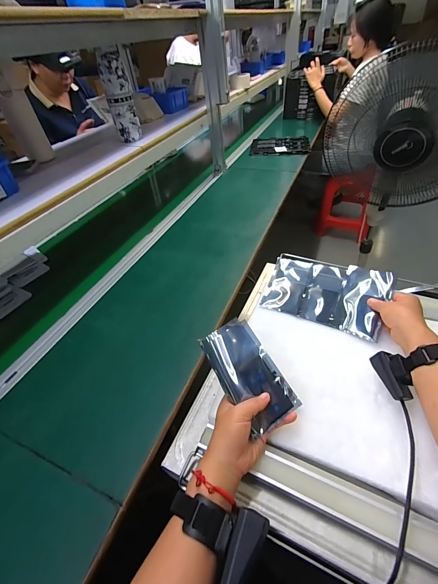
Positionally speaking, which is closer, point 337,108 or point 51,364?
point 51,364

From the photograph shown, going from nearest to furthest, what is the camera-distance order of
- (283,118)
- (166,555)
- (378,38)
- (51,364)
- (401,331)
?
1. (166,555)
2. (401,331)
3. (51,364)
4. (378,38)
5. (283,118)

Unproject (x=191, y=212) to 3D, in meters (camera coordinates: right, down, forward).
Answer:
(-0.088, -0.260, 0.884)

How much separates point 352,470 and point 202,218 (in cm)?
71.2

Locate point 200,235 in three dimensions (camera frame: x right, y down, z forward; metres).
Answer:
(-0.054, -0.167, 0.803)

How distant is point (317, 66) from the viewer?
1.303 meters

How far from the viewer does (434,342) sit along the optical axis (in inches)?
15.53

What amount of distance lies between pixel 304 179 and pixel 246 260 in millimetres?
1276

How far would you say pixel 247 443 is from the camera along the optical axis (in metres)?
0.367

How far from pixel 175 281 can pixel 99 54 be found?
553mm

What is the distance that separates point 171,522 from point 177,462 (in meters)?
0.103

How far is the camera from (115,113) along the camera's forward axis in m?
0.691

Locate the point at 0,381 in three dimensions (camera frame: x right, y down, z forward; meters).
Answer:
(-0.397, 0.160, 0.521)

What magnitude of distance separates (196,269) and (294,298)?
0.261m

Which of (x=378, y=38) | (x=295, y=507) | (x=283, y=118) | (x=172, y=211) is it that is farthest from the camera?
(x=283, y=118)

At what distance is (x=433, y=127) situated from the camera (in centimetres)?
69.1

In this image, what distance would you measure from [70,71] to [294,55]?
1262 mm

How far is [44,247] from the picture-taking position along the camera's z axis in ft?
2.702

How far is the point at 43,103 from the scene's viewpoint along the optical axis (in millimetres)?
1184

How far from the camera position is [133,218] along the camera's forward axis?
3.943ft

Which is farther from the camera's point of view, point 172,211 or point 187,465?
point 172,211

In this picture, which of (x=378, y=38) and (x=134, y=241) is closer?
(x=134, y=241)

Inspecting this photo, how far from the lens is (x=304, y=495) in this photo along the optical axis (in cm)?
37.1
